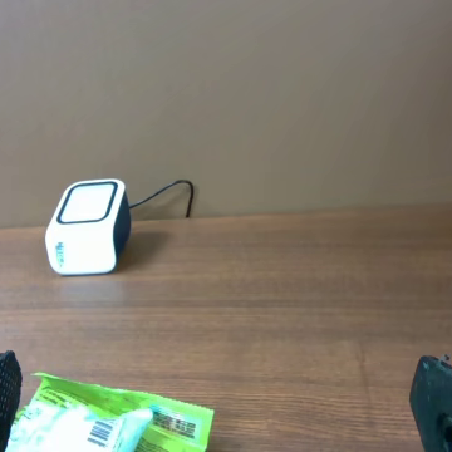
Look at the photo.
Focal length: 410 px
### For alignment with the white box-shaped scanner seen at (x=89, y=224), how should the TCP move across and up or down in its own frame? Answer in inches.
left by 6.3 inches, down by 5.4 inches

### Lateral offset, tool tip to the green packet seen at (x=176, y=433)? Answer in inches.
left by 1.0 inches

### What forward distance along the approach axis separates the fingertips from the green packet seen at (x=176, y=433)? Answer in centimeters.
11.3 centimeters

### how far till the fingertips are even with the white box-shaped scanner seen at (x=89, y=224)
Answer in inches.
15.2 inches

